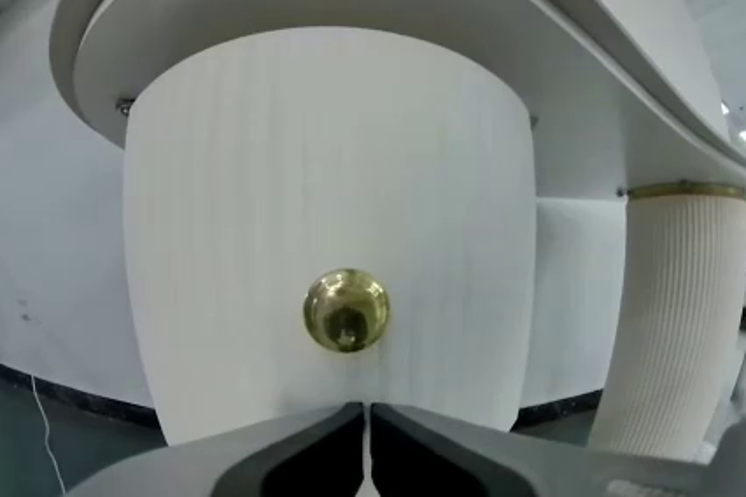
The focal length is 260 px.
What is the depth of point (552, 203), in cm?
69.0
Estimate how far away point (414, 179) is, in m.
0.110
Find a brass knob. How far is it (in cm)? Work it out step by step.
Position in the image: (345, 303)
Edge pixels: (303, 311), (389, 311)
Apparent size = 389 - 303 = 86 px
Physical size ≈ 3.6 cm
Depth = focal length · physical size / apparent size = 260 · 3.6 / 86 = 10.9 cm
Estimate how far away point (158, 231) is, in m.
0.107
